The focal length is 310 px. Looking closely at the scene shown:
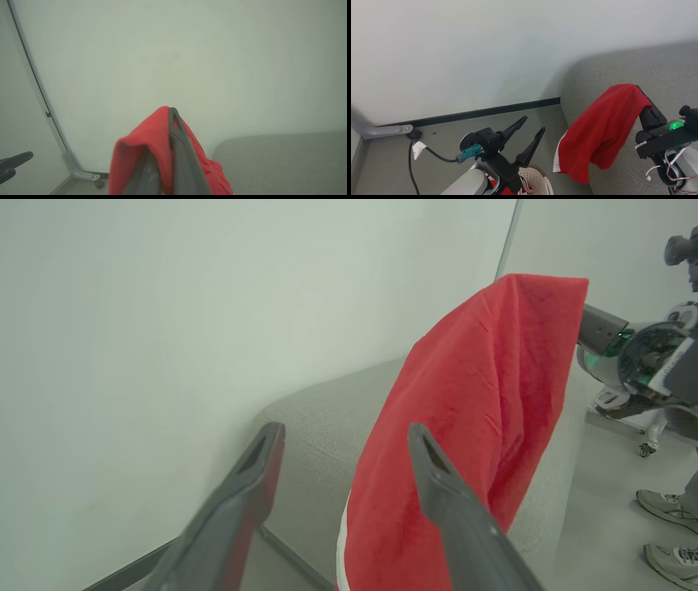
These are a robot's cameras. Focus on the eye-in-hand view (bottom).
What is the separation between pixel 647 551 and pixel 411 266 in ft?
3.339

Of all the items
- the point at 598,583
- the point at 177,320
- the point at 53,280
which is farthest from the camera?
the point at 598,583

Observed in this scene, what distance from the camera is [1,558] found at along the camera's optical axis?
368mm

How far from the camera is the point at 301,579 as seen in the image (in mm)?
610

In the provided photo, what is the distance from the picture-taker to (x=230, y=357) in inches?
22.24

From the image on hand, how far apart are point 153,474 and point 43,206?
0.397 metres

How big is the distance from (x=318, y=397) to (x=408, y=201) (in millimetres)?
557

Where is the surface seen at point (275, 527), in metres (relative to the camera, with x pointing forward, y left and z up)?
(0.555, 0.136, -0.248)

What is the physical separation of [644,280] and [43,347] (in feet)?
5.944

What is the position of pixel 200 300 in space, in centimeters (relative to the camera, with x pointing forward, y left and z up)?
(48.4, 23.0, 14.5)

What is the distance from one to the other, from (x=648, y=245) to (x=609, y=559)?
1.201m

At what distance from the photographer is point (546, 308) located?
21.8 centimetres

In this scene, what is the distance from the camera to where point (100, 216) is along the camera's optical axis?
35.3 centimetres

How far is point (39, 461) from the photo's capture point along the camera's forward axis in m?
0.377

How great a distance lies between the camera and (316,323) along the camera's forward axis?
708mm

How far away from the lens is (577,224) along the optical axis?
51.67 inches

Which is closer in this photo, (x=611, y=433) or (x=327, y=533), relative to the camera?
(x=327, y=533)

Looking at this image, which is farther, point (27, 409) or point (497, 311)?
point (27, 409)

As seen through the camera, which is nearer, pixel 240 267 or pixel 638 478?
pixel 240 267

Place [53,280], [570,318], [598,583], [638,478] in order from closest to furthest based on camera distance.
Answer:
[570,318], [53,280], [598,583], [638,478]

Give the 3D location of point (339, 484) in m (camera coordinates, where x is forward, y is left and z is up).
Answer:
(0.462, 0.014, -0.137)

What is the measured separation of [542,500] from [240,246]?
2.003ft

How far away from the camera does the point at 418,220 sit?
0.864 metres
